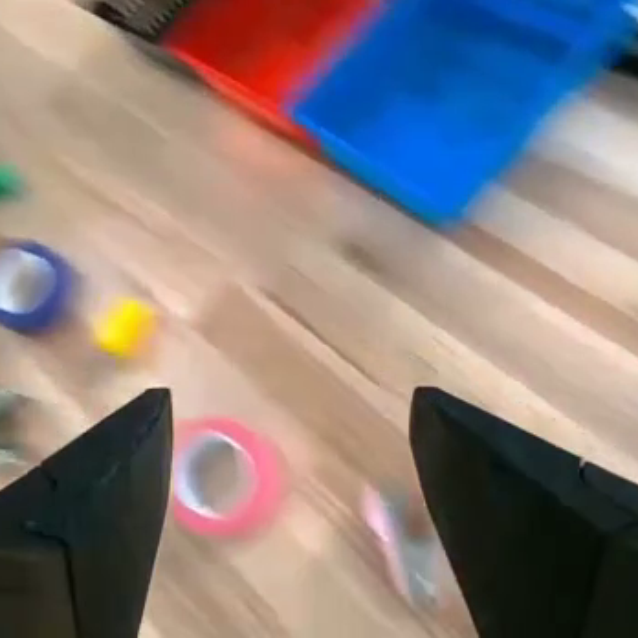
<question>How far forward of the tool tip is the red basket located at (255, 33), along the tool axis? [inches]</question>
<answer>14.9</answer>
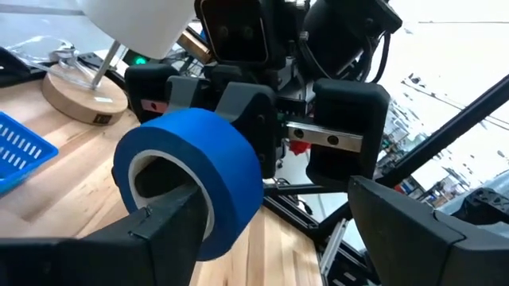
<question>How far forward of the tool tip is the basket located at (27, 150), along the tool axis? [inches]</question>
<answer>7.9</answer>
